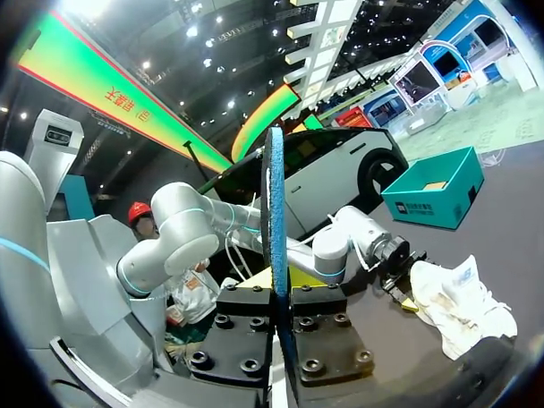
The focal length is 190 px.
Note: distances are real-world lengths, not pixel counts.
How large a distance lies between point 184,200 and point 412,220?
2.483ft

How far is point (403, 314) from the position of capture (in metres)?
0.298

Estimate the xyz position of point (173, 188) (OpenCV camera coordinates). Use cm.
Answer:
(-23.0, -3.5, 39.8)

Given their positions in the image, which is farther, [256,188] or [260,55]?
[260,55]

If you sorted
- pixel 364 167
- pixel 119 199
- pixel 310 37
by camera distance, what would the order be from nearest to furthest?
pixel 364 167 < pixel 310 37 < pixel 119 199

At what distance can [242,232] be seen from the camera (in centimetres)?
71.8

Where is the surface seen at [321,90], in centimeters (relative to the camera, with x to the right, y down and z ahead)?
(189.5, -442.4, 629.2)

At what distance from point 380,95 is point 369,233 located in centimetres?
771.5

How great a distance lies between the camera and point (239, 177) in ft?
9.126

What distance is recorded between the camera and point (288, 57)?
5.104m

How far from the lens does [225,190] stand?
279.1cm

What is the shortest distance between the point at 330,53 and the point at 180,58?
5365 millimetres

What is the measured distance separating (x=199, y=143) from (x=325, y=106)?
198.99 inches

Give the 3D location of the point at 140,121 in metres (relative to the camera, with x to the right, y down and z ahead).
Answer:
(-4.190, -2.543, 4.485)

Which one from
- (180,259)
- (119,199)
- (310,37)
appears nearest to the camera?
(180,259)

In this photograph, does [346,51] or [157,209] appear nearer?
[157,209]

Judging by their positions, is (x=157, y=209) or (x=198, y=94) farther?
(x=198, y=94)

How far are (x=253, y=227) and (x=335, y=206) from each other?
218.7 centimetres

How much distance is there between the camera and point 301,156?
8.851ft

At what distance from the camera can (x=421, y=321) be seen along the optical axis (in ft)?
0.786

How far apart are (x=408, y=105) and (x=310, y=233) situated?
21.039ft

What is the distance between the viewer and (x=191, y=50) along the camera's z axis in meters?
3.640

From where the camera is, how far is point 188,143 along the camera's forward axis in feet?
20.686
